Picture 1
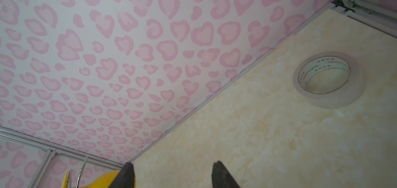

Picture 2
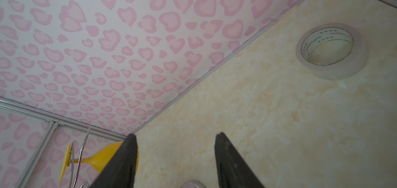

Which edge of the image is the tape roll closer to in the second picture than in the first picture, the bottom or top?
top
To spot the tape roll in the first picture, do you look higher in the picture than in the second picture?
no
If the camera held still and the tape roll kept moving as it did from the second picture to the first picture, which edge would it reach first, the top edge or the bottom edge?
the bottom edge
